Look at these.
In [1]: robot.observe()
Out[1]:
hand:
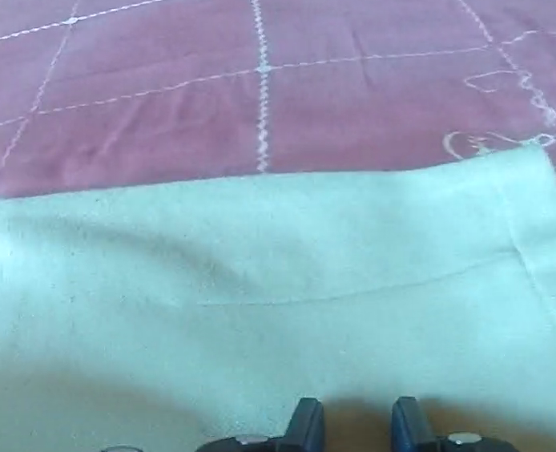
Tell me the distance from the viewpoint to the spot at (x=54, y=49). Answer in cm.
approximately 40.5 cm
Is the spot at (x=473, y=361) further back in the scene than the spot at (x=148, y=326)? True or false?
false
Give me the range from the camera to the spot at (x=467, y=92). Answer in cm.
approximately 28.5 cm
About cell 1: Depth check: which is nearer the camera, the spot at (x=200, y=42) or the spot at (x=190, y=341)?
the spot at (x=190, y=341)
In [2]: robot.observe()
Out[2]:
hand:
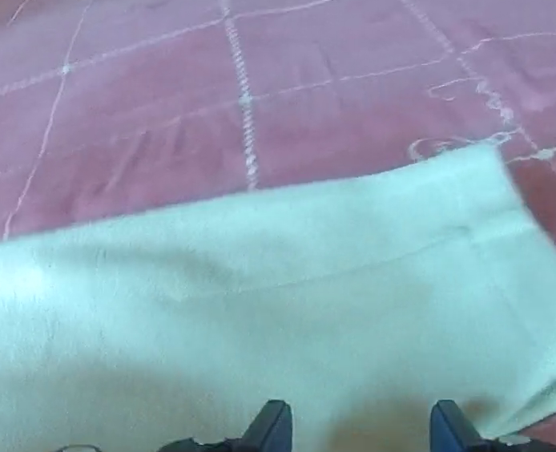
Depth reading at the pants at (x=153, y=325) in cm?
approximately 22.1 cm
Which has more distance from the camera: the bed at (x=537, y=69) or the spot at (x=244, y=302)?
the bed at (x=537, y=69)
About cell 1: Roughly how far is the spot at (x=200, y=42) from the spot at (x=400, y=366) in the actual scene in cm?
approximately 28.9 cm
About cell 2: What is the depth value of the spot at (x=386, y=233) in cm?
approximately 22.5 cm
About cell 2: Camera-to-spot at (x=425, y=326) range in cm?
approximately 18.6 cm
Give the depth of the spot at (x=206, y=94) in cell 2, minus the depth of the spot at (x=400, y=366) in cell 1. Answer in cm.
24.8 cm
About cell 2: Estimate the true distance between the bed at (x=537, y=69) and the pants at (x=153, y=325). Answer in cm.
approximately 26.9 cm
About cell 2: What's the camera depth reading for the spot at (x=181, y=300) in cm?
approximately 22.8 cm
